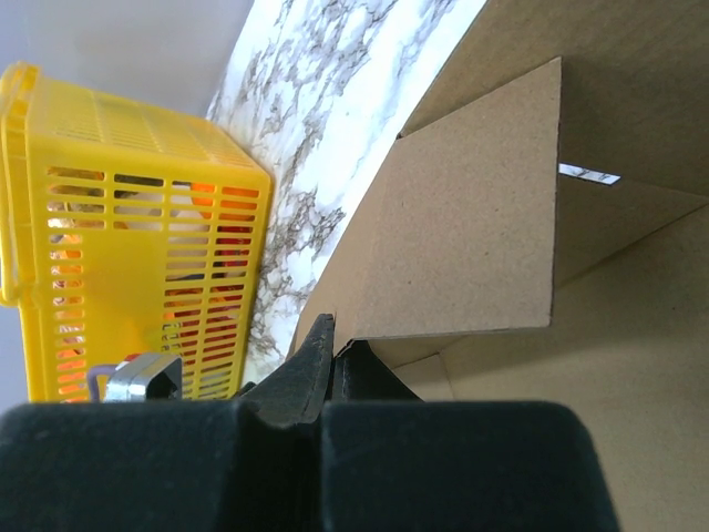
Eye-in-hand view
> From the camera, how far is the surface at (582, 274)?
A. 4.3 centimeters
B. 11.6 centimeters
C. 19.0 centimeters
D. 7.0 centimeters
C. 19.0 centimeters
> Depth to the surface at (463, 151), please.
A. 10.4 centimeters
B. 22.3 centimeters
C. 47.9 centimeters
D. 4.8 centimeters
A. 10.4 centimeters
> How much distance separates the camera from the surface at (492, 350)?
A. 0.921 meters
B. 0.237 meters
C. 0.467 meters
B. 0.237 meters
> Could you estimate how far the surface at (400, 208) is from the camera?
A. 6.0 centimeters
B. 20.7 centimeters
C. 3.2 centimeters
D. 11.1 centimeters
D. 11.1 centimeters
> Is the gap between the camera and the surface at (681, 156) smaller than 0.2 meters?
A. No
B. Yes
B. Yes
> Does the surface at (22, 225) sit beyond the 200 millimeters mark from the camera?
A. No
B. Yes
B. Yes
